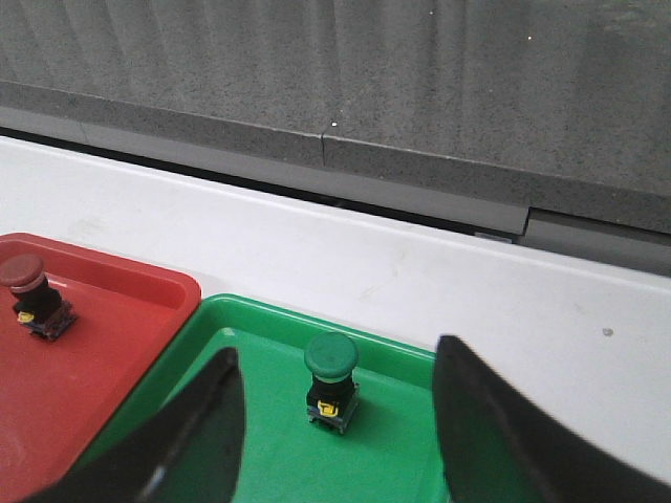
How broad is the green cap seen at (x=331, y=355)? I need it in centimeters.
I'd say 3.6 cm.
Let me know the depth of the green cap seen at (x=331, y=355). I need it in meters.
Its depth is about 0.359 m.
